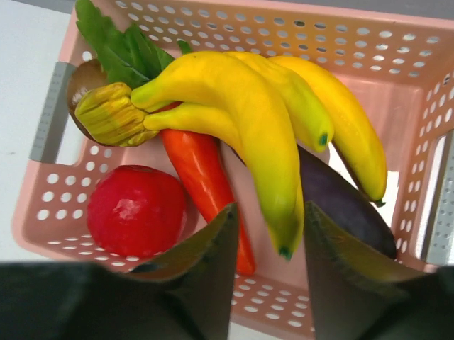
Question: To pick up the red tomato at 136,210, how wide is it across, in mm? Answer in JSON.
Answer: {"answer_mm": 73}

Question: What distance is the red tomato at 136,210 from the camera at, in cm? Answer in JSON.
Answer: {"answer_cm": 22.9}

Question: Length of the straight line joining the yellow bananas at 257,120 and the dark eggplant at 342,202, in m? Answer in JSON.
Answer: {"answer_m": 0.094}

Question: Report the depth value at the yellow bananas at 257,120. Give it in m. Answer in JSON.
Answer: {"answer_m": 0.163}

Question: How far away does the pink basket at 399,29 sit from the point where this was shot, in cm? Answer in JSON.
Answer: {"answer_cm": 19.6}

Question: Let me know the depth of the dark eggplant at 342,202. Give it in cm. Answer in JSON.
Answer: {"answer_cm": 21.8}

